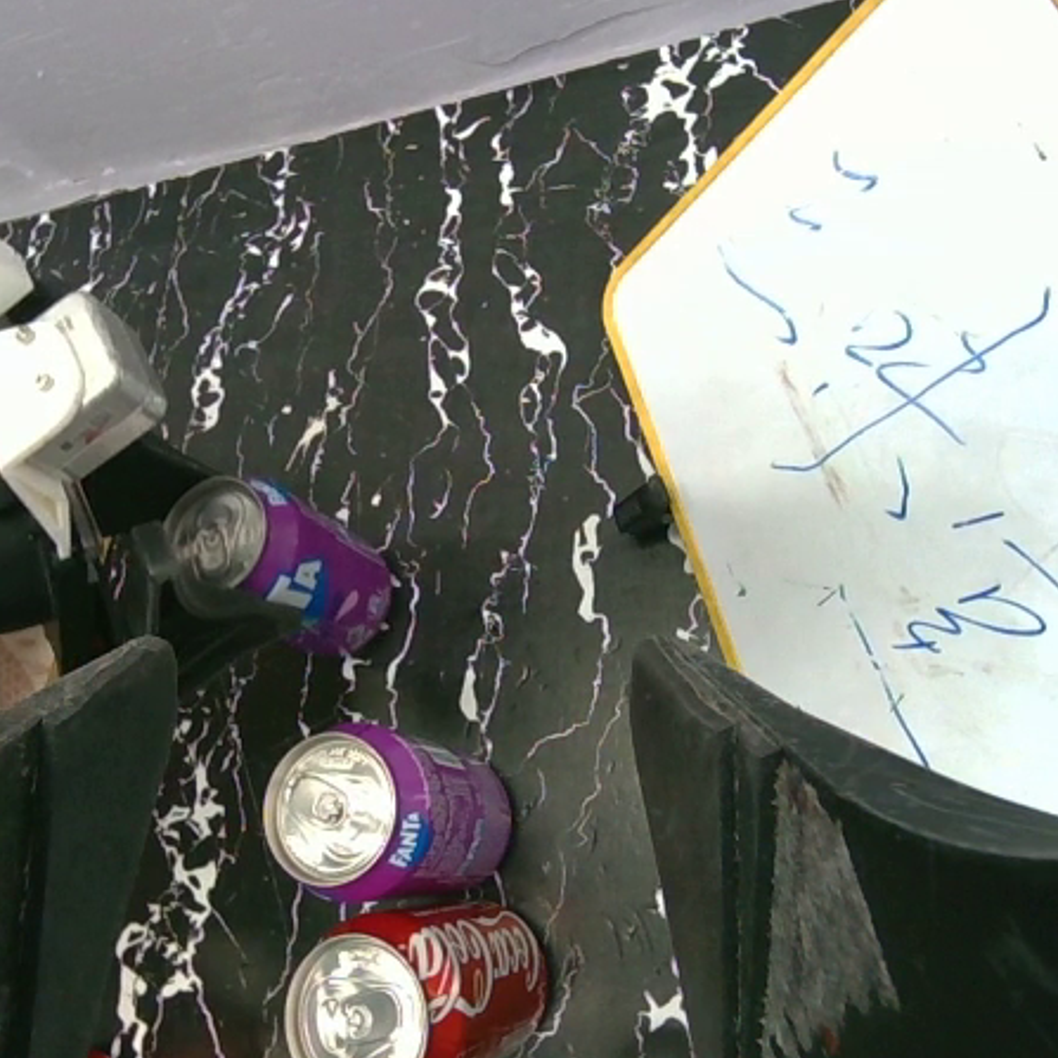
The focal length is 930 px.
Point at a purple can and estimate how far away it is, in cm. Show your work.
Position in the image: (375, 813)
Endpoints: (388, 727), (388, 898)
Size in pixels = 898 - 727 = 171 px
True size: about 6.0 cm
Distance = focal length * true size / size in pixels = 930 * 6.0 / 171 = 32.6 cm
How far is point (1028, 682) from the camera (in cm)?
28.3
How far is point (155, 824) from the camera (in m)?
0.502
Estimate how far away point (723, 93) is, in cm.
49.0
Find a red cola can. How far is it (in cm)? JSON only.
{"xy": [413, 1000], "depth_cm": 30.2}
